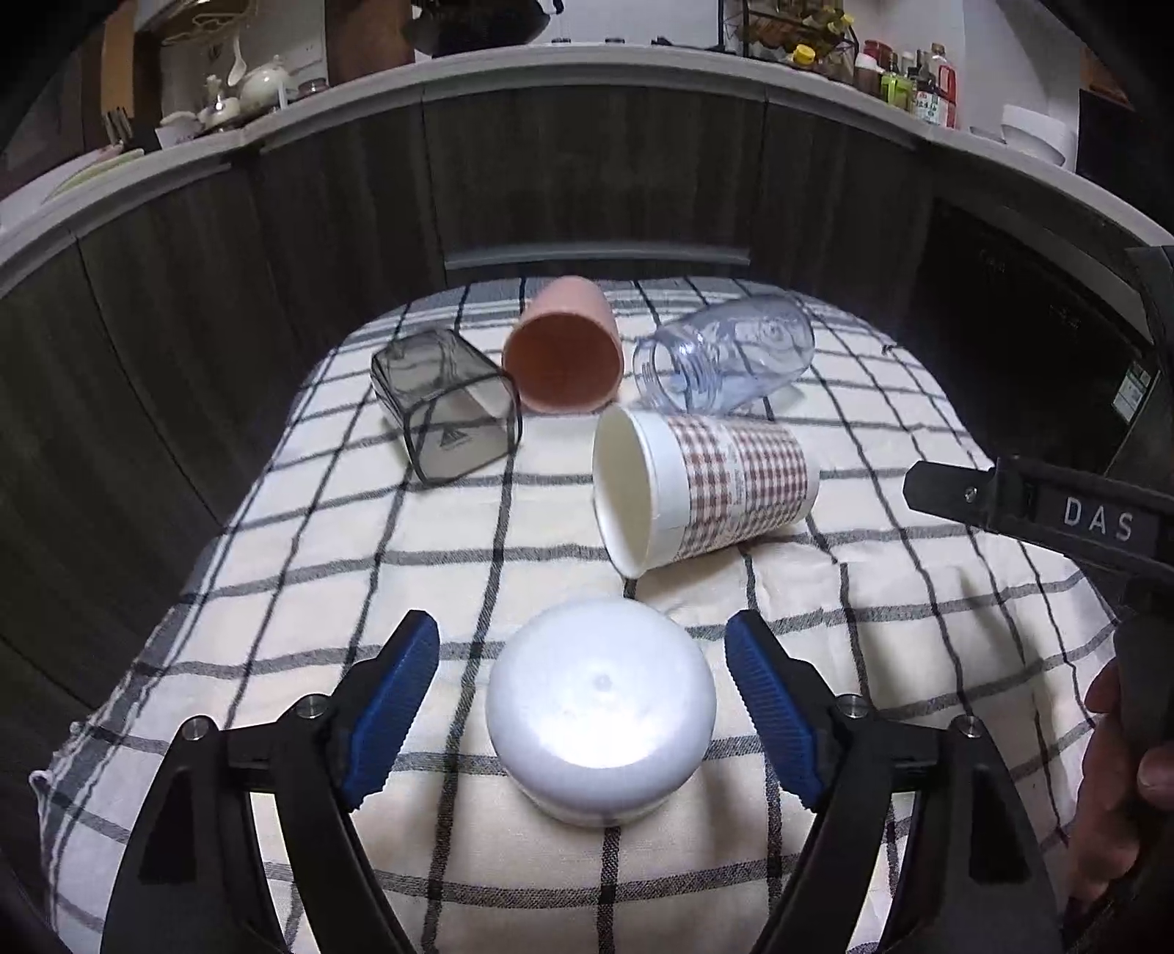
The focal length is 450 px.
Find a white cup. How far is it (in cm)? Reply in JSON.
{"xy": [682, 488], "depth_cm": 16.3}
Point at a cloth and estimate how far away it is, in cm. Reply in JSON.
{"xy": [939, 621], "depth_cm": 17.4}
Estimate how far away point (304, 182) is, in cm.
57.3
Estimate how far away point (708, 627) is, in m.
0.183
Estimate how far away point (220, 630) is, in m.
0.174
